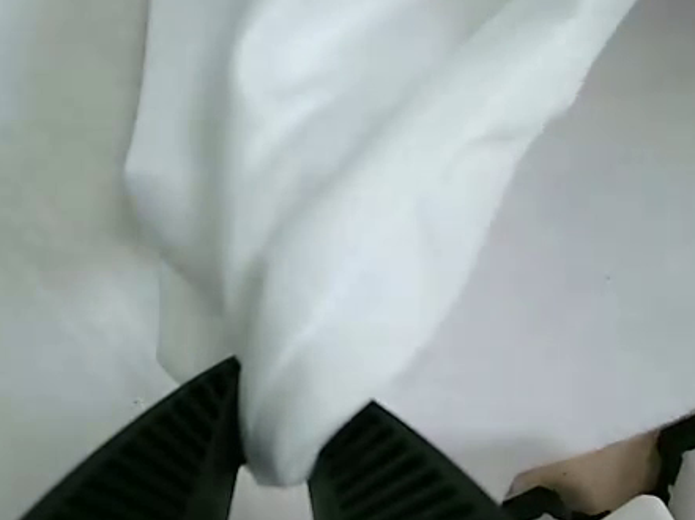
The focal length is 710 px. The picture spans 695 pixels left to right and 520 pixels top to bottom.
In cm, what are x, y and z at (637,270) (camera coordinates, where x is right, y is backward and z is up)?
(7.8, -19.7, -0.3)

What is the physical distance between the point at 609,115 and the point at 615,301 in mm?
54

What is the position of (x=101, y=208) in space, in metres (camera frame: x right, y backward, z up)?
(-0.060, -0.170, 0.012)

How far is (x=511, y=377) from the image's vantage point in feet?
0.688

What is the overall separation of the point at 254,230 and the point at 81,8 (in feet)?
0.219

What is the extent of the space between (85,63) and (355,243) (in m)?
0.080

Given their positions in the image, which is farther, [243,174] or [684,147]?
[684,147]

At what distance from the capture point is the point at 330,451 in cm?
11.2

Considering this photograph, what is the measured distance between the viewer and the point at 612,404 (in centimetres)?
21.9

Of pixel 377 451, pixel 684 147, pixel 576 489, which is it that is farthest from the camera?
pixel 576 489

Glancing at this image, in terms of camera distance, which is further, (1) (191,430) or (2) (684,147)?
(2) (684,147)

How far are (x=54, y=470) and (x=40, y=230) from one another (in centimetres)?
7.8

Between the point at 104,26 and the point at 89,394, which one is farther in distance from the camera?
the point at 89,394

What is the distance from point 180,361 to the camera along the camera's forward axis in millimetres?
185

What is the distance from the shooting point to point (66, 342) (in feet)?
0.611

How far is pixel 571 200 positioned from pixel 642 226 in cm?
2.2

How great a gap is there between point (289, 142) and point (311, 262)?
0.079 feet

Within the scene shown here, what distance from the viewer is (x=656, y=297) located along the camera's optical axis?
0.202 m

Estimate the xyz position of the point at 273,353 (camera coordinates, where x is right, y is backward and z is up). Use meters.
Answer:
(-0.012, -0.117, -0.016)

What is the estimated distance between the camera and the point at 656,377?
21.5 cm

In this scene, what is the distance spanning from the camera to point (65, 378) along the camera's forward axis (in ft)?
0.627

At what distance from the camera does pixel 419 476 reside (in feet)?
0.329

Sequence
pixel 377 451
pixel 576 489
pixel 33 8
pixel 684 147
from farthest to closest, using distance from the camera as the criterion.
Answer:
pixel 576 489
pixel 684 147
pixel 33 8
pixel 377 451
